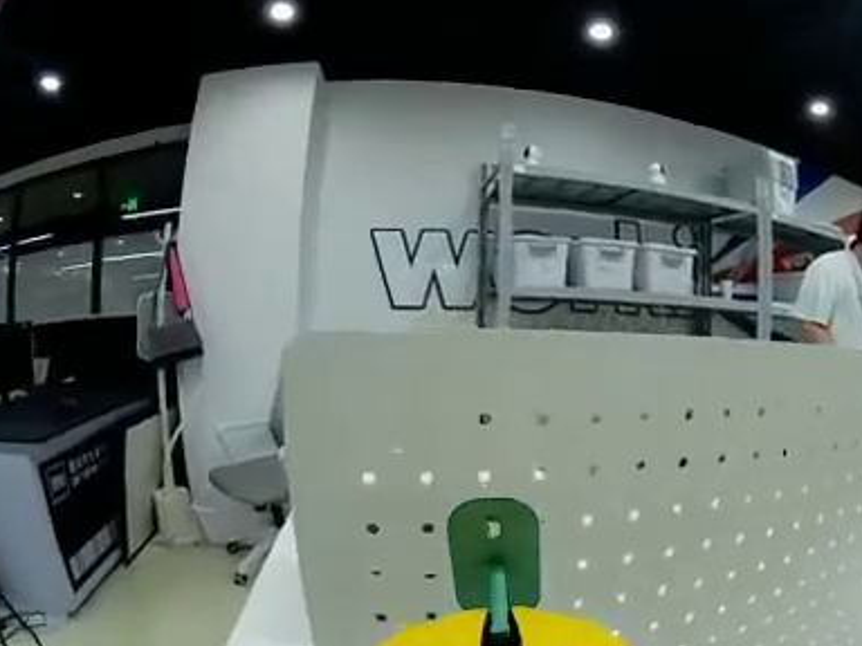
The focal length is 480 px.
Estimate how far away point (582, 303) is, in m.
2.718
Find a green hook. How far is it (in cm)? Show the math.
Position in the image: (490, 555)
Opposite edges: (451, 568), (539, 563)
Size in pixels = sqrt((539 - 451)**2 + (568 - 563)**2) = 88 px
Actual size ~ 2.4 cm
Depth = focal length * actual size / size in pixels = 480 * 2.4 / 88 = 13.1 cm
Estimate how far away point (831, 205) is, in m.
3.054
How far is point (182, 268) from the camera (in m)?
2.024
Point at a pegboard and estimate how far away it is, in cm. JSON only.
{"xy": [703, 490], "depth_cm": 23.5}
